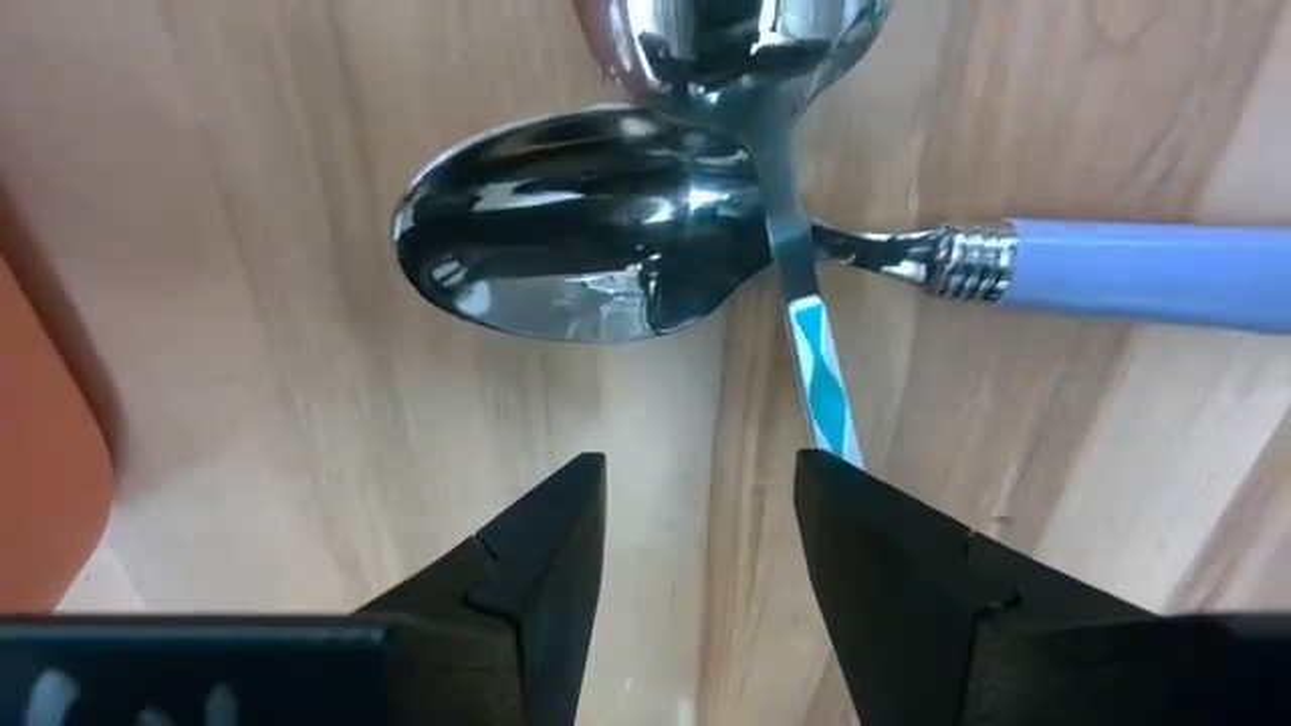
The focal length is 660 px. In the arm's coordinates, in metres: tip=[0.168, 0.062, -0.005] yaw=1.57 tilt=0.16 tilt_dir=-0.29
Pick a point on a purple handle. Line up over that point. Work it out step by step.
Purple handle: at (1172, 273)
Where the gripper would land: (709, 456)
Error right in the picture ~ 0.063 m
Error up in the picture ~ 0.038 m
Picture right, in the arm's axes = (cos(yaw), sin(yaw)) = (cos(1.57), sin(1.57)) = (0.001, 1.000)
Picture up, in the arm's axes = (-sin(yaw), cos(yaw)) = (-1.000, 0.001)
Move = error right * picture right + error up * picture up = 0.063 * (0.001, 1.000) + 0.038 * (-1.000, 0.001) = (-0.038, 0.063) m
New position = tip + move = (0.168, 0.062) + (-0.038, 0.063) = (0.130, 0.125) m
Length of the move = sqrt((-0.038)**2 + 0.063**2) = 0.074 m
Lined up before moving (within 0.02 m)? 0.074 >= 0.02, so no
